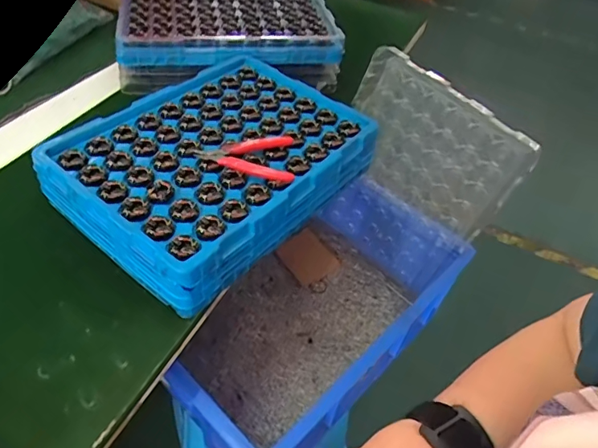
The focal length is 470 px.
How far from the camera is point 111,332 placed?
48.0cm

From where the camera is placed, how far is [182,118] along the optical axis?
63.7 centimetres

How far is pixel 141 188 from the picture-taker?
1.759ft

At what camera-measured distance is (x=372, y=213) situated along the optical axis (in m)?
0.82

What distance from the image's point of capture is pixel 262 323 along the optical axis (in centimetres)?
76.8

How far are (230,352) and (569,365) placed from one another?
52.7cm

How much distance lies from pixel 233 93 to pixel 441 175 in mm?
330

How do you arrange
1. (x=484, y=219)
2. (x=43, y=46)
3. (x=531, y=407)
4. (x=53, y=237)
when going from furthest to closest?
1. (x=43, y=46)
2. (x=484, y=219)
3. (x=53, y=237)
4. (x=531, y=407)

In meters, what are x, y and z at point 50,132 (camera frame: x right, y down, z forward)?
(-0.380, -0.139, 0.714)

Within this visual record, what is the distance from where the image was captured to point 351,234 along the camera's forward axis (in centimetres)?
88.1

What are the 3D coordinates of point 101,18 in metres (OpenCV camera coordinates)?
(-0.374, -0.389, 0.886)

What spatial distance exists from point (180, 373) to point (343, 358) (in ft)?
0.91

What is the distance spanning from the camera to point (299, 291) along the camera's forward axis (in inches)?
32.17

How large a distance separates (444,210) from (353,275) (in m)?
0.22

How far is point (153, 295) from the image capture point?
1.694 ft

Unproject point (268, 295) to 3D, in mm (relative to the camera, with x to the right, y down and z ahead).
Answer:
(-53, 125, 819)

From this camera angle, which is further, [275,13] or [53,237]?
[275,13]

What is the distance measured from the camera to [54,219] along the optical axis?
0.58m

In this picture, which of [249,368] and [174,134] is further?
[249,368]

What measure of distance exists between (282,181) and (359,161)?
132mm

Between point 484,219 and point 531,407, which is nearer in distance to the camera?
point 531,407

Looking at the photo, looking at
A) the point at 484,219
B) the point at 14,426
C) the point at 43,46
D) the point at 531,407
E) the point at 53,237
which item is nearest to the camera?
the point at 531,407

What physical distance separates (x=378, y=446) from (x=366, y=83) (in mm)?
547
